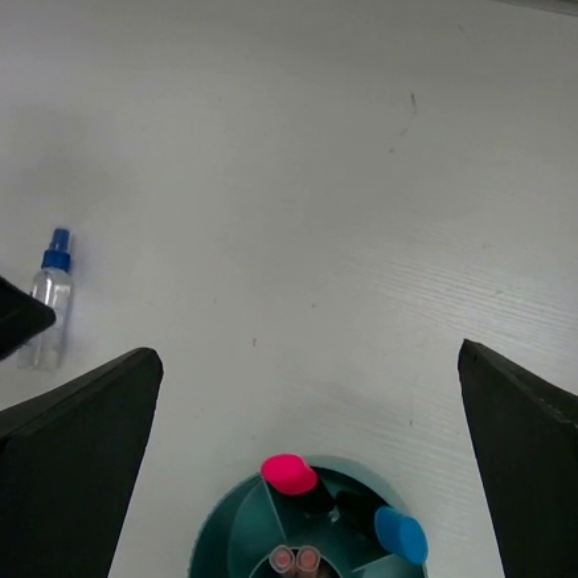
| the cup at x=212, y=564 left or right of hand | left |
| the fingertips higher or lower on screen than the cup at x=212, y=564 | higher |
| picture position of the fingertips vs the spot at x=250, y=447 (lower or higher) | higher |
